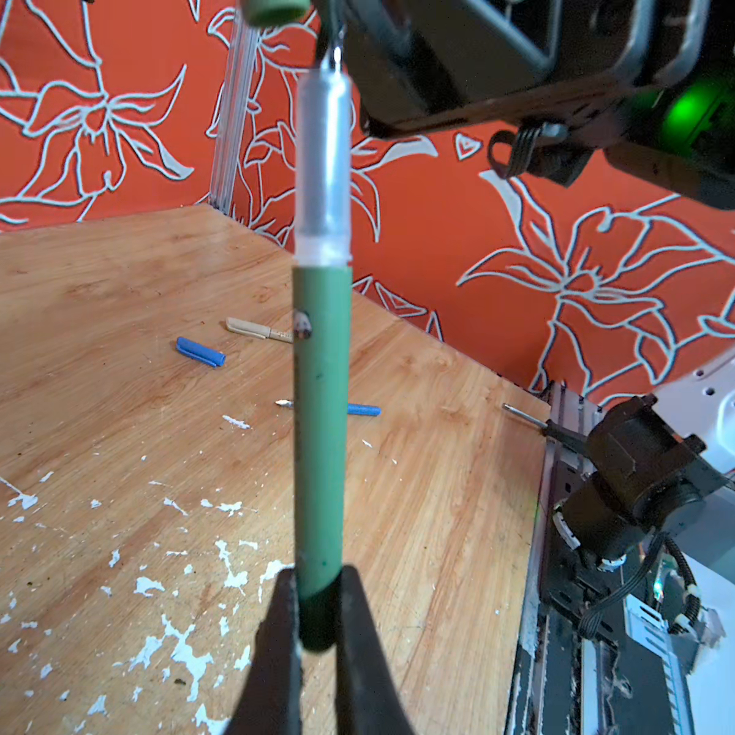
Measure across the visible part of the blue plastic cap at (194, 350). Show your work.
True size ≈ 5.9 cm
Edges: (175, 343), (225, 363)
Size in pixels = √((225 - 175)² + (363 - 343)²) = 54 px
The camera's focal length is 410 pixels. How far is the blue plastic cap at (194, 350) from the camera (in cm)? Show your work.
Distance = focal length × true size / size in pixels = 410 × 5.9 / 54 = 44.8 cm
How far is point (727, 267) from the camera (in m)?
0.536
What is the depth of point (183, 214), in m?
0.765
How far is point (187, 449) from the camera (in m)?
0.369
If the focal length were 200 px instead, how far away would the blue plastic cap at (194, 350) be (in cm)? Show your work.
Distance = focal length × true size / size in pixels = 200 × 5.9 / 54 = 21.9 cm
